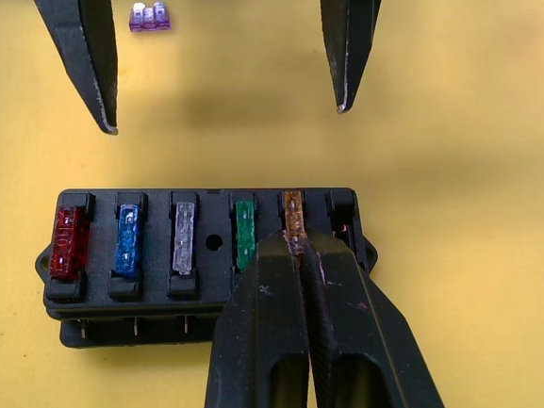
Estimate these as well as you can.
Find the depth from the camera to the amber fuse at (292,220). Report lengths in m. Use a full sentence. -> In camera coordinates, the amber fuse at (292,220) has a depth of 0.10 metres.
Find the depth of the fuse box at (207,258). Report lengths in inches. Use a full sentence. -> The fuse box at (207,258) lies at roughly 4 inches from the camera.
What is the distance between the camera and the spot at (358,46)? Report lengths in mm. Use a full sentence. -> From the viewpoint of this photo, the spot at (358,46) is 109 millimetres away.
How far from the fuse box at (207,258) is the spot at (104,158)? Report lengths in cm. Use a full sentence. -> Between the spot at (104,158) and the fuse box at (207,258), the distance is 7 centimetres.
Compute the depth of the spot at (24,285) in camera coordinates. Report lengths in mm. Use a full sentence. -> From the lens, the spot at (24,285) is about 117 millimetres away.
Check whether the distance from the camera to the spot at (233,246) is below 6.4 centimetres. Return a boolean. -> false
